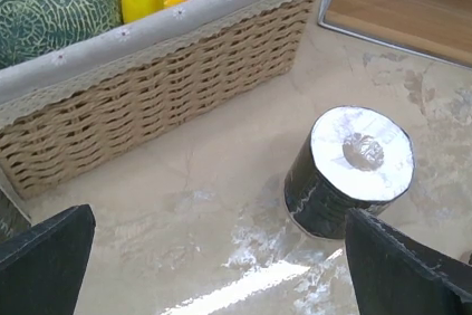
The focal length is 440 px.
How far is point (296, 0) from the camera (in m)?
0.426
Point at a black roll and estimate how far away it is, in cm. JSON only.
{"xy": [349, 171], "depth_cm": 37.7}
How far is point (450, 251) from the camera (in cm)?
46.8
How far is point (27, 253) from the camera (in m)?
0.103
